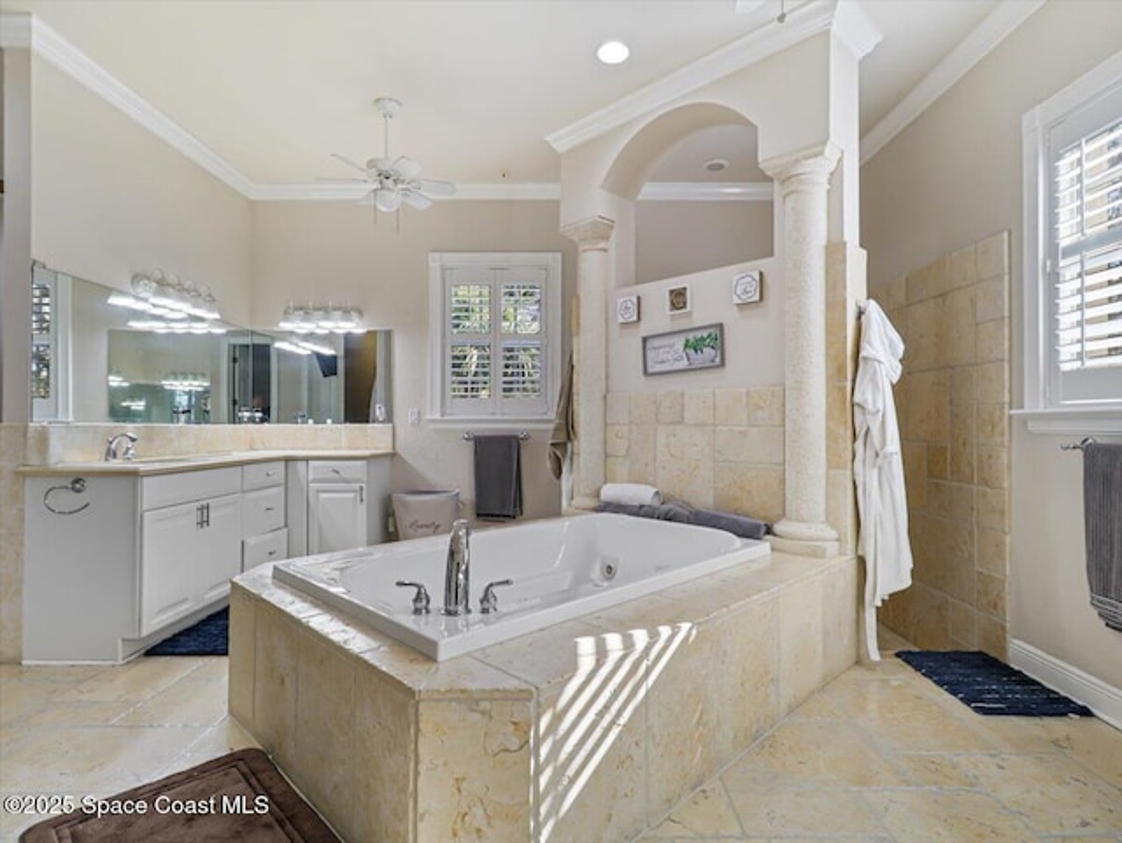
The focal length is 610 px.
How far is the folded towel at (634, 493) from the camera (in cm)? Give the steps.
Edge pixels: (599, 492), (661, 494)
True size: about 31.8 cm
Size in pixels = sqrt((661 - 599)^2 + (494 - 492)^2) = 62 px
Distance = focal length * true size / size in pixels = 610 * 31.8 / 62 = 312.9 cm
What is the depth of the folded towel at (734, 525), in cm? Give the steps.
Edge pixels: (691, 512), (768, 533)
True size: about 35.2 cm
Size in pixels = sqrt((768 - 691)^2 + (533 - 512)^2) = 80 px
Distance = focal length * true size / size in pixels = 610 * 35.2 / 80 = 268.4 cm
